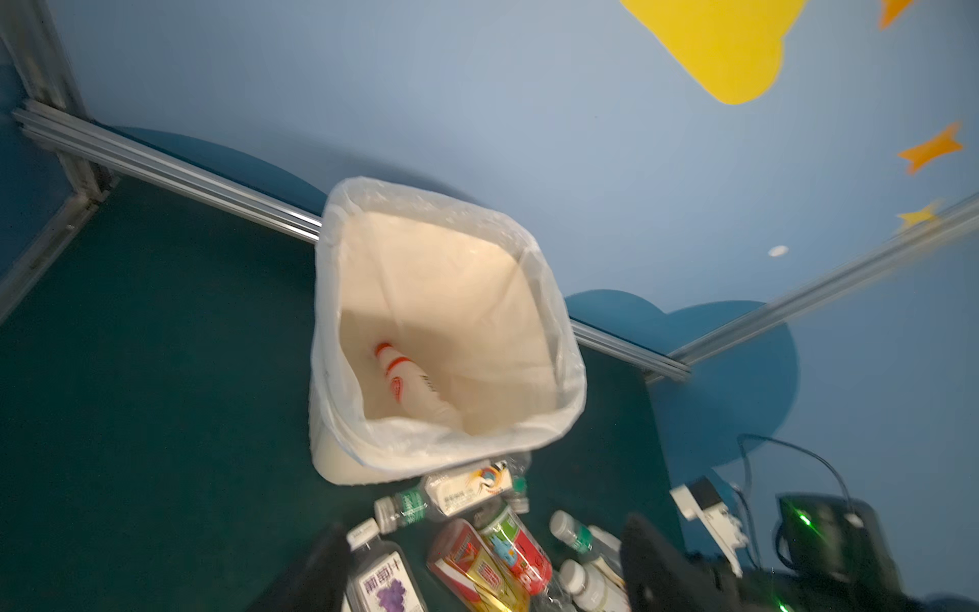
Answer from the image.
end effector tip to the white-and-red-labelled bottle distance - 37.3 cm
